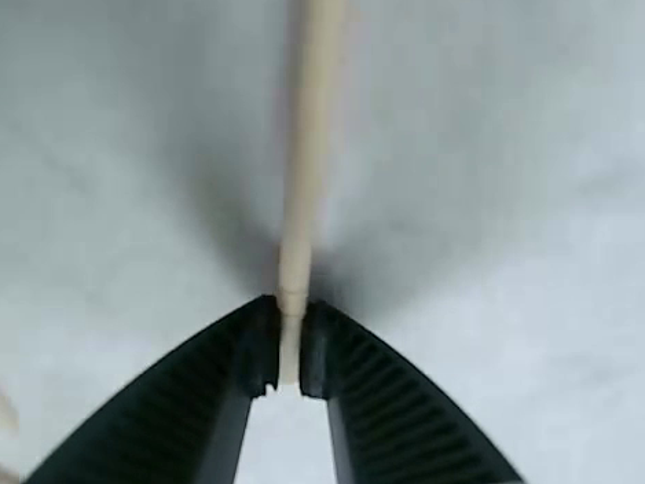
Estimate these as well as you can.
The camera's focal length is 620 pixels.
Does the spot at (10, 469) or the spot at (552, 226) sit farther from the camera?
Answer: spot at (10, 469)
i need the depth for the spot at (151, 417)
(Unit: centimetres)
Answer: 9.7
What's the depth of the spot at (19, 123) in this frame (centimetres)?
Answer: 12.5
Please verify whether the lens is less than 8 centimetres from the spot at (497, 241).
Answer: Nope
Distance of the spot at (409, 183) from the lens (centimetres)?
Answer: 11.2
